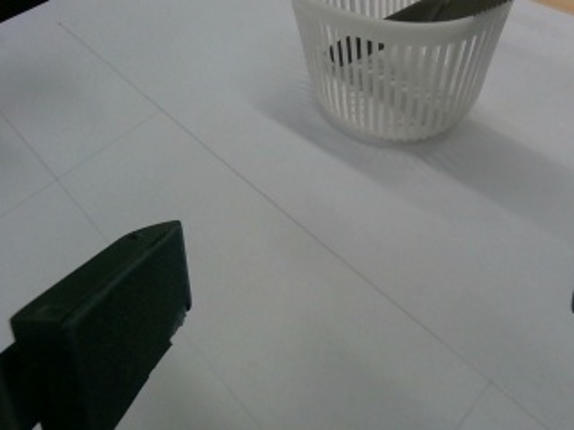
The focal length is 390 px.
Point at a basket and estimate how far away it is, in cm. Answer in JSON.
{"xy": [399, 72], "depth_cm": 21.9}
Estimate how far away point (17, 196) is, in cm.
28.0
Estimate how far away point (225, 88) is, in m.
0.324
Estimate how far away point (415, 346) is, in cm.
20.4
